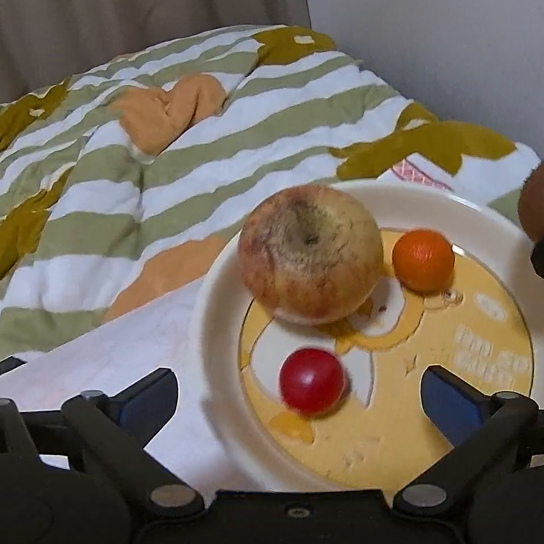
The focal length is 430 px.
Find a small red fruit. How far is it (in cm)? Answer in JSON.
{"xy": [311, 377], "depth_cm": 18.9}
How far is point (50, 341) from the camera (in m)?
0.423
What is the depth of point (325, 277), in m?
0.191
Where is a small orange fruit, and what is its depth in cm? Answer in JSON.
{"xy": [422, 253], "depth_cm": 22.5}
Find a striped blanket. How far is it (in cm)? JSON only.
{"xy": [51, 212], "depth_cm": 53.7}
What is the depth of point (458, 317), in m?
0.230
